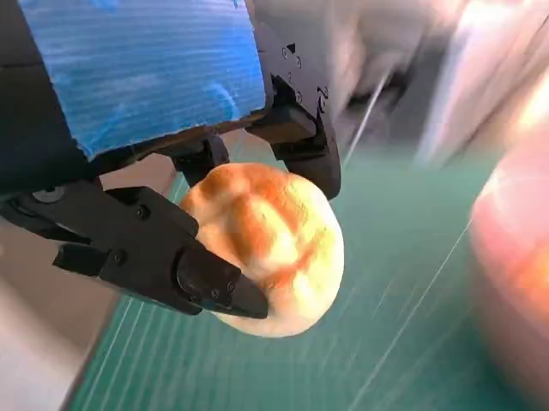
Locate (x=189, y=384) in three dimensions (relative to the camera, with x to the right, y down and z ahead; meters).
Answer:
(-0.055, 0.116, 0.217)

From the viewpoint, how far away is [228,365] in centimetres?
23.0

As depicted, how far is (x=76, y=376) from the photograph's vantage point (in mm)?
219

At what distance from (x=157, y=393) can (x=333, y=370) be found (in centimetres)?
11.6

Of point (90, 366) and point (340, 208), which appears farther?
point (340, 208)

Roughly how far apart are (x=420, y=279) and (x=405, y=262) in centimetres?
2.2

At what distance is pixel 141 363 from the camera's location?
228 mm

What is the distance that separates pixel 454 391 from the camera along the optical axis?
8.65 inches

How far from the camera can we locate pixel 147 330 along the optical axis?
249 millimetres

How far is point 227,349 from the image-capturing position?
23.9cm

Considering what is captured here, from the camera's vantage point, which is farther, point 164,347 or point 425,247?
point 425,247

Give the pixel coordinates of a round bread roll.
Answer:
(270, 253)

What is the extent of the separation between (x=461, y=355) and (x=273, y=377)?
0.138 m

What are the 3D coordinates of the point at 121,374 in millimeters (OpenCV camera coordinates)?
(-101, 111, 222)

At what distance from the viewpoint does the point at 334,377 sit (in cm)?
22.5

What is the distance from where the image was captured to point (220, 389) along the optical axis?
0.216m
